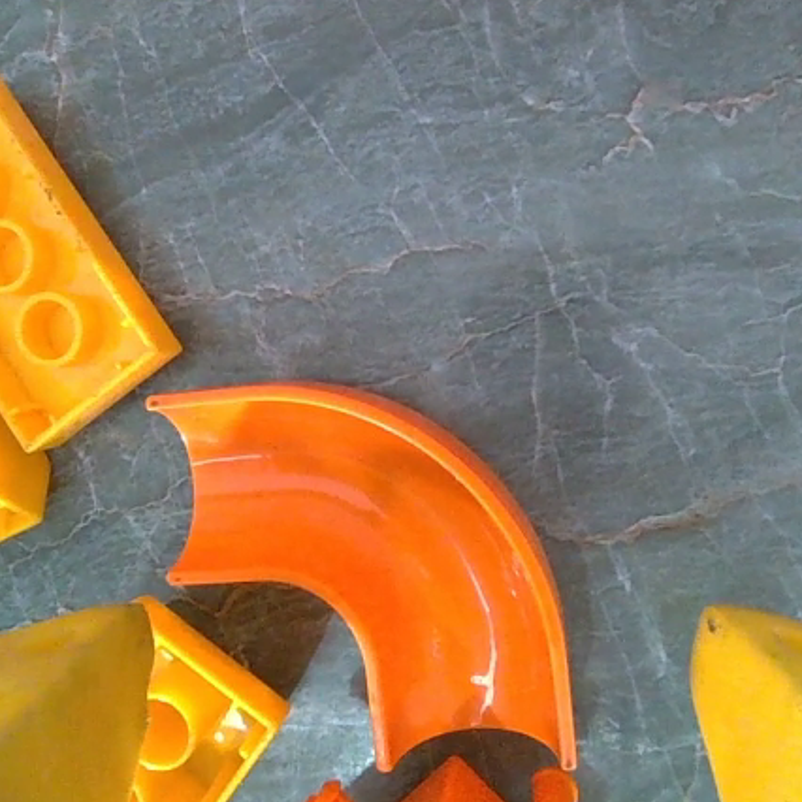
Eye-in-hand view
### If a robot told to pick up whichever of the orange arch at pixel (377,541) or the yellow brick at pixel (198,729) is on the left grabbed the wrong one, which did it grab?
the orange arch

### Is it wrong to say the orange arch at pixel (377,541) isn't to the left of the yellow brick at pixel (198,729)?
no

